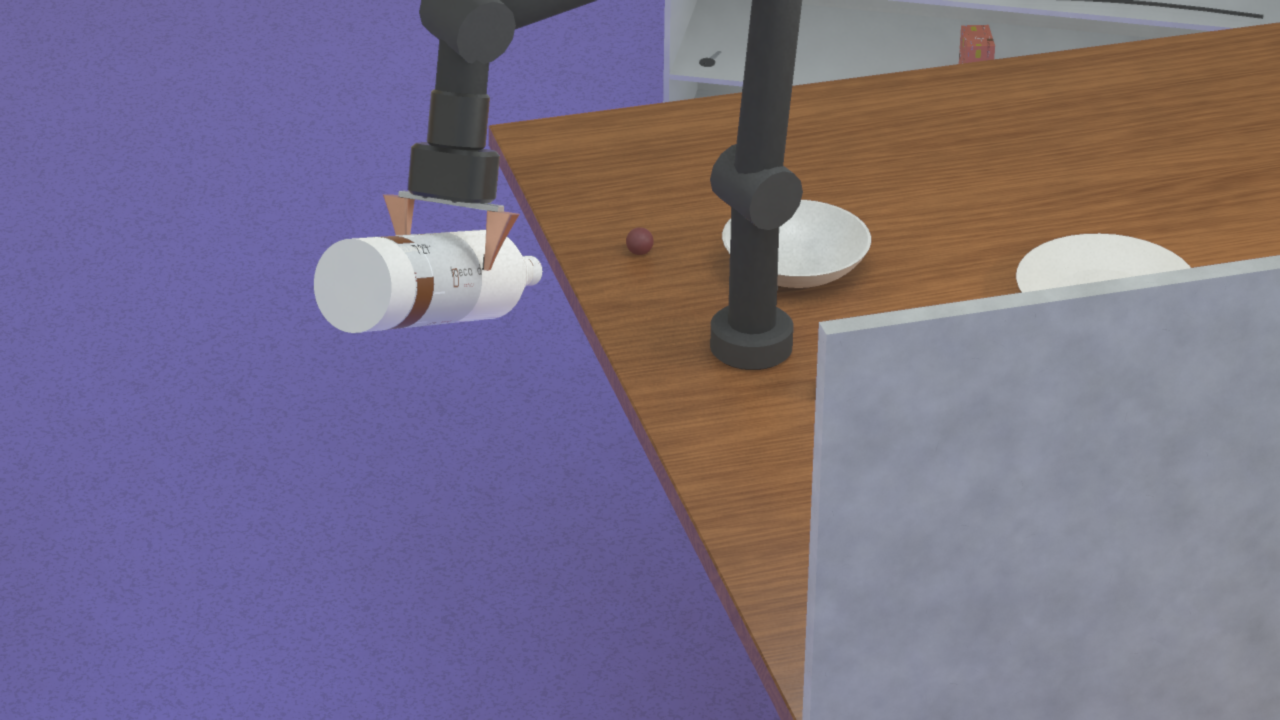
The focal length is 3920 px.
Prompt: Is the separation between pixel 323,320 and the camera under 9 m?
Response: Yes.

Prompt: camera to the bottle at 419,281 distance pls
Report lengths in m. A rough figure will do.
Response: About 3.7 m.

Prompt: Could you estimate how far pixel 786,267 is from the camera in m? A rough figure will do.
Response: About 4.2 m.

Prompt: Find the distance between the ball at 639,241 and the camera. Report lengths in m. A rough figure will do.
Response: About 4.2 m.

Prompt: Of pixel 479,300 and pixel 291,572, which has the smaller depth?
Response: Pixel 479,300.

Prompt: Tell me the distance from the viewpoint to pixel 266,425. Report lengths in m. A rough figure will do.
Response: About 5.1 m.

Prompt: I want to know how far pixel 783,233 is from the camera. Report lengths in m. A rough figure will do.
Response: About 4.3 m.

